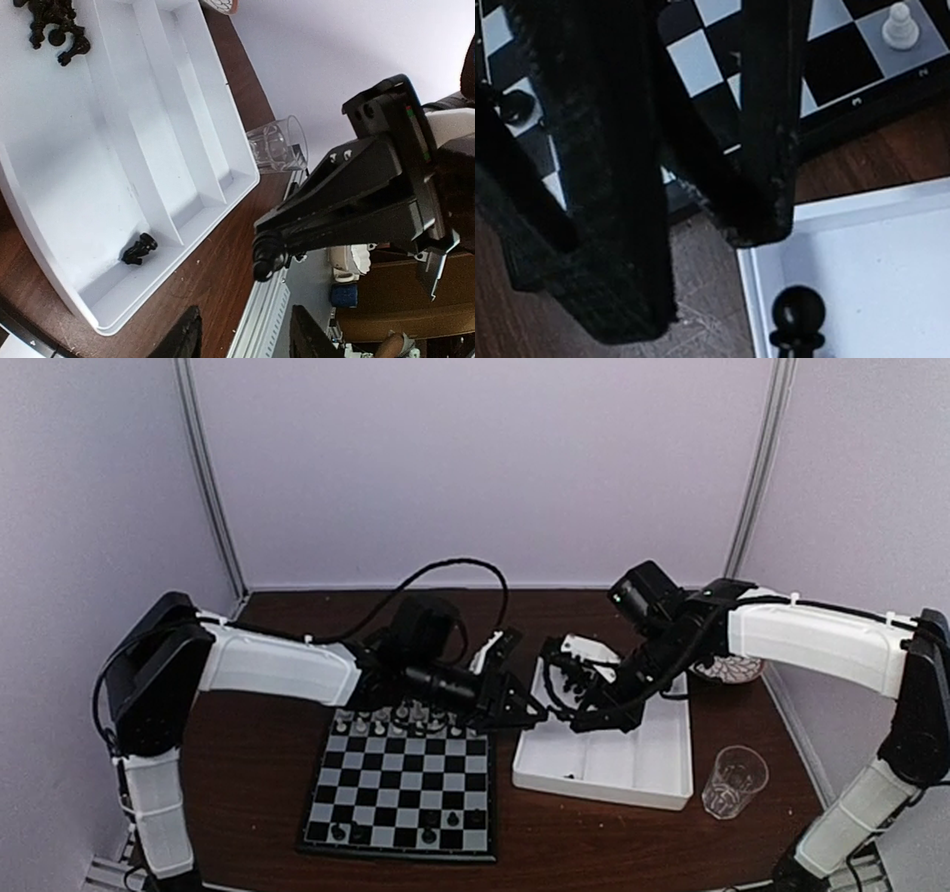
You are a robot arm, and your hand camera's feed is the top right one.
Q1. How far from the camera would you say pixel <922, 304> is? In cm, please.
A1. 19.8 centimetres.

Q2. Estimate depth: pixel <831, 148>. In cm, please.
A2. 22.6 centimetres.

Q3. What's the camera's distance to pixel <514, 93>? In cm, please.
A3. 27.4 centimetres.

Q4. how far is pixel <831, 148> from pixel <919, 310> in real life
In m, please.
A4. 0.080 metres.

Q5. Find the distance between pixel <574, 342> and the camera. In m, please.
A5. 0.252 metres.

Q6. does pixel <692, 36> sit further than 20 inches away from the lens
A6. No.

